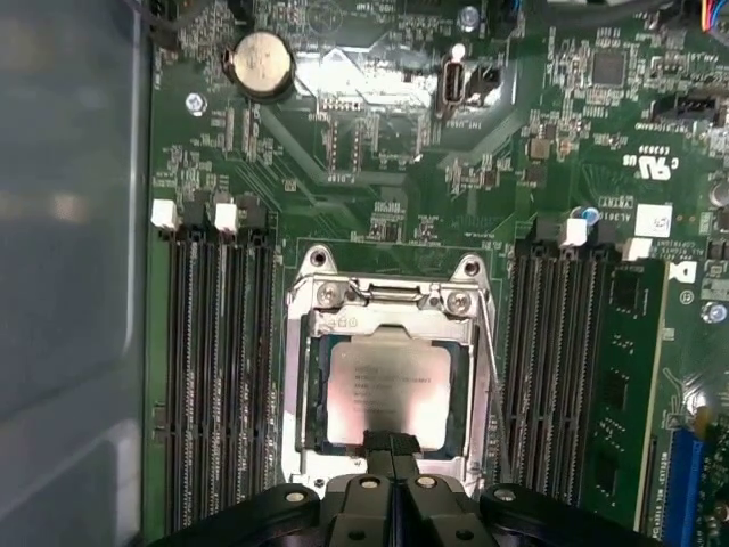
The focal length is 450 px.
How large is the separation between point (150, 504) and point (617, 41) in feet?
0.805

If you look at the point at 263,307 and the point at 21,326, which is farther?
the point at 263,307

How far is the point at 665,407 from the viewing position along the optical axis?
0.172 meters

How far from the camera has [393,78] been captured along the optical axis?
16.1cm

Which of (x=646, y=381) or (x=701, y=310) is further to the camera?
(x=701, y=310)

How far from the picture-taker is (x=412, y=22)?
0.159 m

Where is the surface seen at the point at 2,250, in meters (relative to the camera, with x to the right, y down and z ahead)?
(-0.082, -0.007, 0.101)

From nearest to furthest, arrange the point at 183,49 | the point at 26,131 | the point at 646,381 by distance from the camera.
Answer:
1. the point at 26,131
2. the point at 646,381
3. the point at 183,49

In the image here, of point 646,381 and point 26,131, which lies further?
point 646,381

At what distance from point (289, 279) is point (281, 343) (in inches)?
0.94

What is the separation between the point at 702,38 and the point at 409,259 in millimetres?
132

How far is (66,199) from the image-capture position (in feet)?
0.403

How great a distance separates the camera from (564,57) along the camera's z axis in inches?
6.35

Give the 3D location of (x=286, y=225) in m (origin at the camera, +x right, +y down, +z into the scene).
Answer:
(-0.028, -0.020, 0.165)

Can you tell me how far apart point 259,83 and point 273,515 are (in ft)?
0.436

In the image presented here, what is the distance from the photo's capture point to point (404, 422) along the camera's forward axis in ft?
0.533

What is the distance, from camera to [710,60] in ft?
0.531

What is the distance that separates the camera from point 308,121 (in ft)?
0.531

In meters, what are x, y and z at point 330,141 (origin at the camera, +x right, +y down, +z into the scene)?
(-0.012, -0.050, 0.163)

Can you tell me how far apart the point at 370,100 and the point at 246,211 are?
60 millimetres

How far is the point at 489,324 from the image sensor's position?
0.547ft

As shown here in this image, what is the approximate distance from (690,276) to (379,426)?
13.0cm

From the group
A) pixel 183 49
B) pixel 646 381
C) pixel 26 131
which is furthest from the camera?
pixel 183 49
